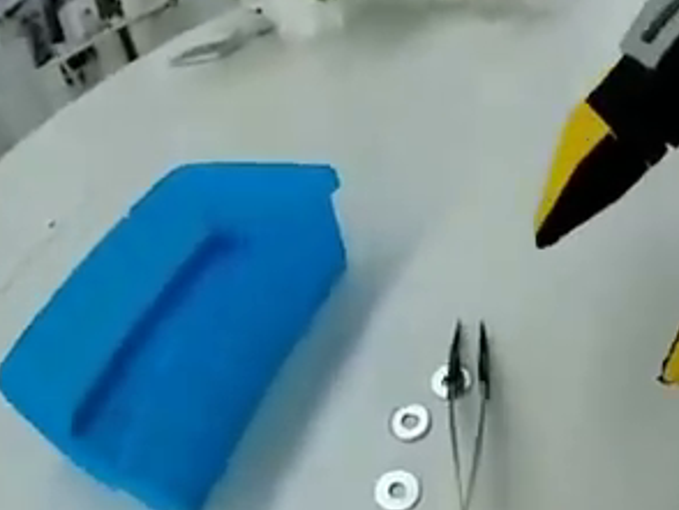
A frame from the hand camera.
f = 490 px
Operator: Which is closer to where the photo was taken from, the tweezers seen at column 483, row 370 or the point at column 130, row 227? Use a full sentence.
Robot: Of the two, the tweezers seen at column 483, row 370 and the point at column 130, row 227, the one nearest the camera is the tweezers seen at column 483, row 370.
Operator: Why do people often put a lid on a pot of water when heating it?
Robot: A lid keeps the heat in, so the water boils faster.
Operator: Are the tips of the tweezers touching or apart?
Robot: The tips of the tweezers are apart.
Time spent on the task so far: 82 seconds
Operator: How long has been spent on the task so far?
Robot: So far, 82 seconds have been spent on the task.
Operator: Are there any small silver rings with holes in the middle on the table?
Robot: Yes, there are small silver rings on the table.
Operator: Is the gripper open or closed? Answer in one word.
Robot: Open
